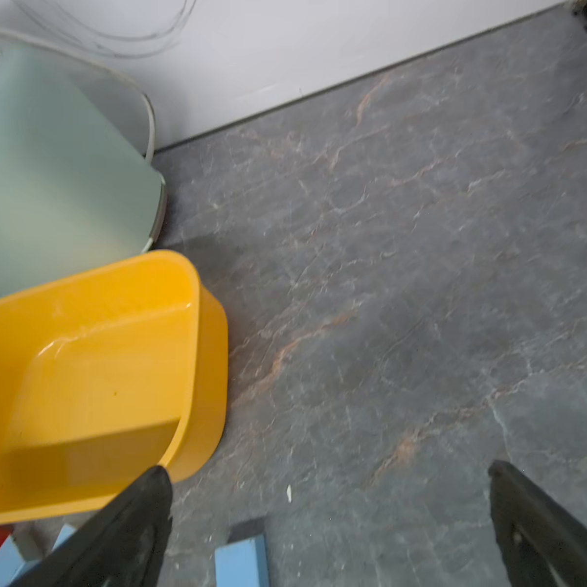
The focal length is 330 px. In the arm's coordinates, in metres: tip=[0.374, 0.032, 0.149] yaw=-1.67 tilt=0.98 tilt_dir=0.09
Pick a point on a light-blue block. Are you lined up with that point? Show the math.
Light-blue block: at (239, 559)
Going straight down, the gripper lands at: (387, 481)
Gap right in the image ≈ -0.094 m
Gap up in the image ≈ -0.042 m
Image right, in the arm's axes = (cos(yaw), sin(yaw)) = (cos(-1.67), sin(-1.67)) = (-0.099, -0.995)
Image up, in the arm's axes = (-sin(yaw), cos(yaw)) = (0.995, -0.099)
Move = gap right × image right + gap up × image up = -0.094 × (-0.099, -0.995) + (-0.042) × (0.995, -0.099) = (-0.032, 0.098) m
Goal = tip + move = (0.374, 0.032) + (-0.032, 0.098) = (0.342, 0.130) m
Distance to move = √((-0.032)² + 0.098²) = 0.103 m
Lined up (within 0.02 m)? 0.103 ≥ 0.02, so no
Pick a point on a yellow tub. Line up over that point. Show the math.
Yellow tub: at (76, 392)
Going straight down, the gripper lands at: (387, 481)
Gap right in the image ≈ -0.280 m
Gap up in the image ≈ 0.065 m
Image right, in the arm's axes = (cos(yaw), sin(yaw)) = (cos(-1.67), sin(-1.67)) = (-0.099, -0.995)
Image up, in the arm's axes = (-sin(yaw), cos(yaw)) = (0.995, -0.099)
Move = gap right × image right + gap up × image up = -0.280 × (-0.099, -0.995) + 0.065 × (0.995, -0.099) = (0.092, 0.272) m
Goal = tip + move = (0.374, 0.032) + (0.092, 0.272) = (0.466, 0.304) m
Distance to move = √(0.092² + 0.272²) = 0.287 m
Already lined up (within 0.02 m)? 0.287 ≥ 0.02, so no
